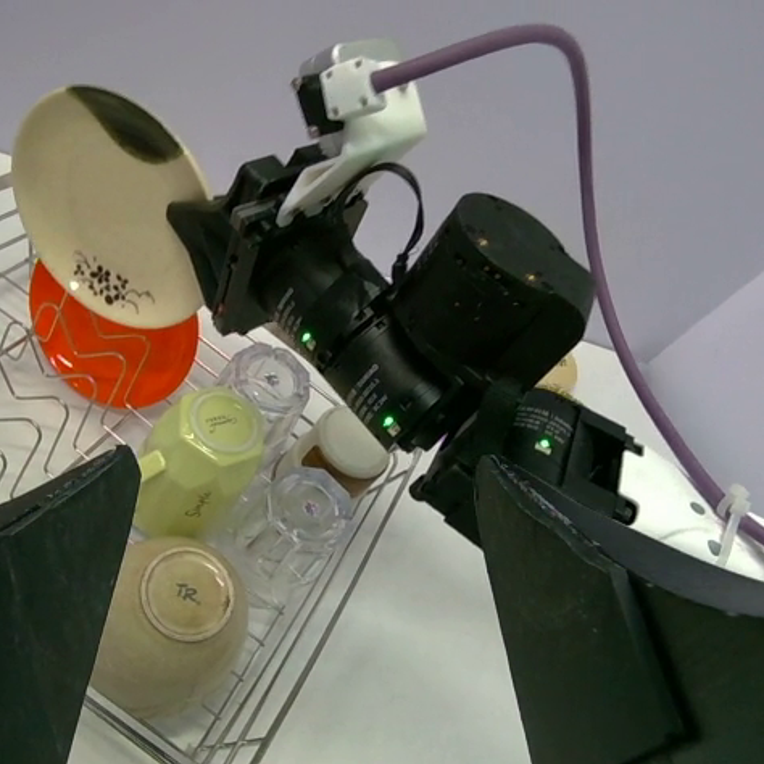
What's the horizontal offset of the orange round plate at (123, 366) from the tool tip in this view?
A: right by 6.5 in
B: left by 6.5 in
B
What's the remaining forward stroke to the orange round plate at (123, 366)?
A: 5.7 in
B: 10.1 in
B
